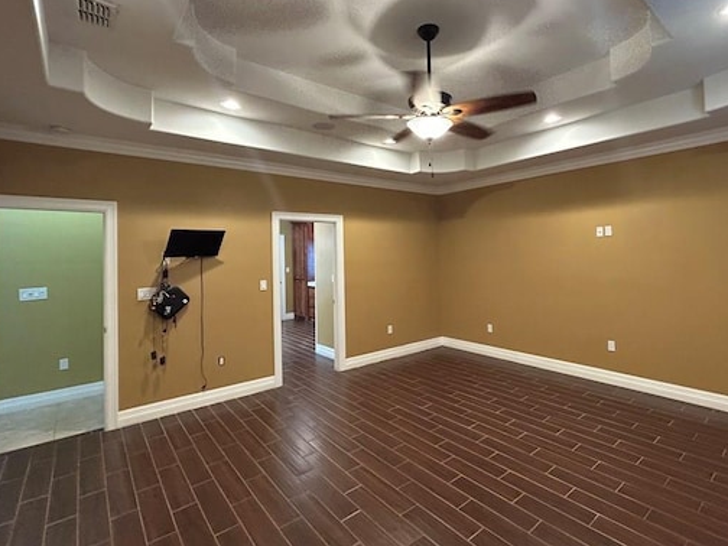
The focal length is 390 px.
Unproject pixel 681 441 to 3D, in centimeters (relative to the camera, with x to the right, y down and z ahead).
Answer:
(271, 142, 317)

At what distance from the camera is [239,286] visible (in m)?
4.78

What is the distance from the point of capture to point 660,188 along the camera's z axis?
3998 mm

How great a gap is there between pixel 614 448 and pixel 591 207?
9.40ft

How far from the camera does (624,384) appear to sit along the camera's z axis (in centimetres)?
442

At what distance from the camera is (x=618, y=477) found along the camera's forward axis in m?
2.74

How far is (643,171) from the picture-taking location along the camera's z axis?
4.13 meters

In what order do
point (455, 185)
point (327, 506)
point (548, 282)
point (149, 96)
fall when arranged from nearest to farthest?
point (327, 506), point (149, 96), point (548, 282), point (455, 185)

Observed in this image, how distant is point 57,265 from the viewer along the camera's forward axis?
491 cm

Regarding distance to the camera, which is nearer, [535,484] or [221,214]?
[535,484]

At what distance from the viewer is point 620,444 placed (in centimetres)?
318

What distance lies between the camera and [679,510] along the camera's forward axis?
2.37m

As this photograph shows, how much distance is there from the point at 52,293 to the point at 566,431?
5.79 m

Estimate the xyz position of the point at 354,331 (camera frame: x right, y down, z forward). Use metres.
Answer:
(-0.10, 0.83, 5.75)

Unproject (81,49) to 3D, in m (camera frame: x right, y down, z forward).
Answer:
(-1.94, -1.56, 2.76)

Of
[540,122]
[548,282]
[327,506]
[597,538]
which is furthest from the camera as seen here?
[548,282]

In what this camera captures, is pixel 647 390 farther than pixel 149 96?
Yes

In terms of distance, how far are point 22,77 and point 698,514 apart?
505 cm

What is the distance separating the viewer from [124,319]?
13.5ft

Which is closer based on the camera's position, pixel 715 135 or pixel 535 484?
pixel 535 484

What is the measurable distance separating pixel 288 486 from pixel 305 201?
3402 mm

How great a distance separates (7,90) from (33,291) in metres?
2.82

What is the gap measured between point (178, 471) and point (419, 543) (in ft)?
6.52
